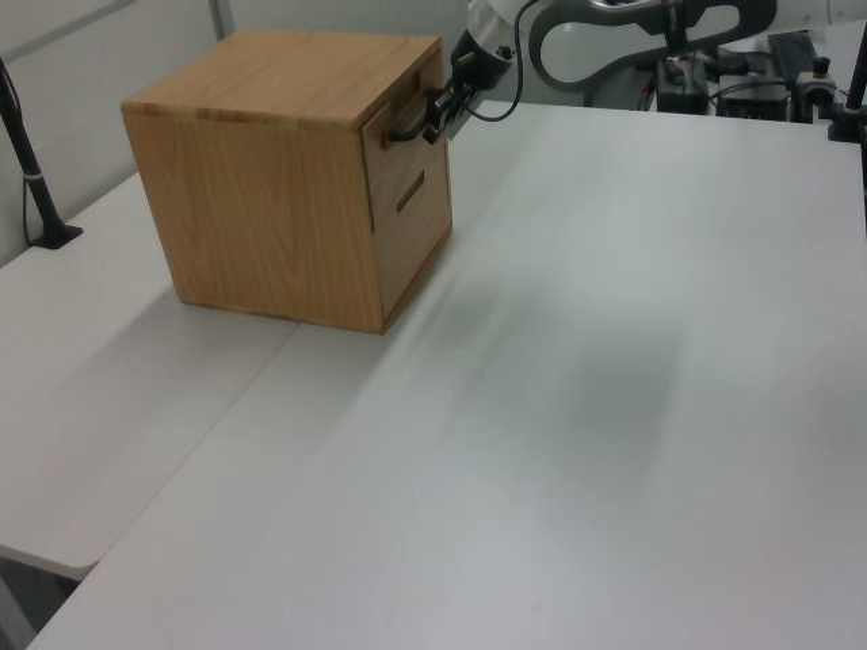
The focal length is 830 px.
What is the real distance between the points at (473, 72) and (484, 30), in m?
0.060
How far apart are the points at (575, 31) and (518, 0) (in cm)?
12.3
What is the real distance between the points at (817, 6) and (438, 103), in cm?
45.9
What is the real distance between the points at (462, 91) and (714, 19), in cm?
35.2
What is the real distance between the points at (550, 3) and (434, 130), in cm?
25.5
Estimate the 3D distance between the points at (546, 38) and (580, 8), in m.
0.047
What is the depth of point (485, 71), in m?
1.067
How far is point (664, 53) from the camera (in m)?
0.894
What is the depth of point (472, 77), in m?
1.077
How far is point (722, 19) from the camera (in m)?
0.859
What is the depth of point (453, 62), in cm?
108.4
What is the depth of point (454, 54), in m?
1.082
